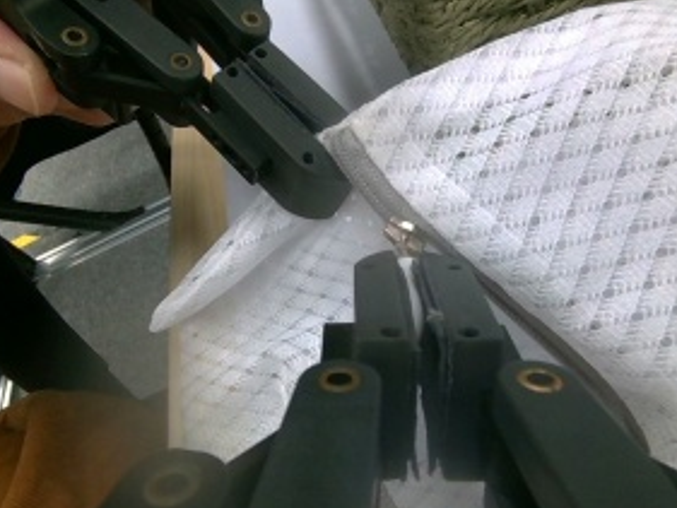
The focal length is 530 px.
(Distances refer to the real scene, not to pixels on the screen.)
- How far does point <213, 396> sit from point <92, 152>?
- 166.1 cm
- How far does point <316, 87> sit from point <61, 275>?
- 140.8 cm
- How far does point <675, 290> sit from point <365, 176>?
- 7.5 cm
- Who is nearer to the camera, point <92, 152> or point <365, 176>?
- Point <365, 176>
